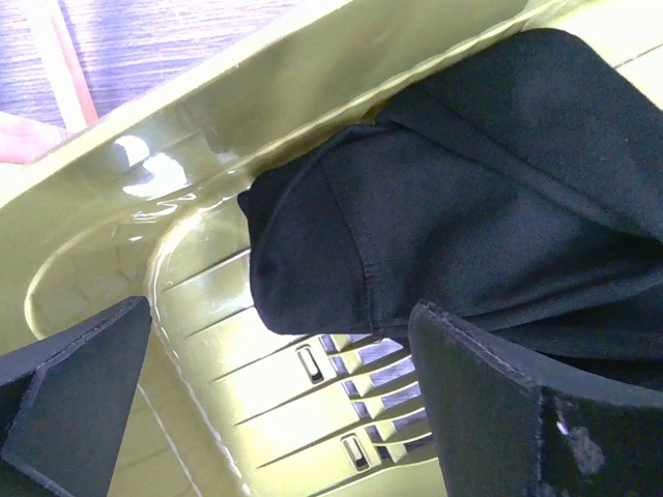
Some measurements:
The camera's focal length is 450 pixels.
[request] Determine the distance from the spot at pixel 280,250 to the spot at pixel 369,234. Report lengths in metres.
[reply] 0.05 m.
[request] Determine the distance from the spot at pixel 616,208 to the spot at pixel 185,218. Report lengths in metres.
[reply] 0.21 m.
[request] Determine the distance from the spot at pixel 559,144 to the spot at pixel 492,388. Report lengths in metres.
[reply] 0.13 m.
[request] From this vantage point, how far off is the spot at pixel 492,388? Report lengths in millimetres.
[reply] 94 mm.
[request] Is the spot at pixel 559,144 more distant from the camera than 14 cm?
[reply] Yes.
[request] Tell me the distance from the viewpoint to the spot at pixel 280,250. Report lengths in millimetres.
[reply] 238 mm.
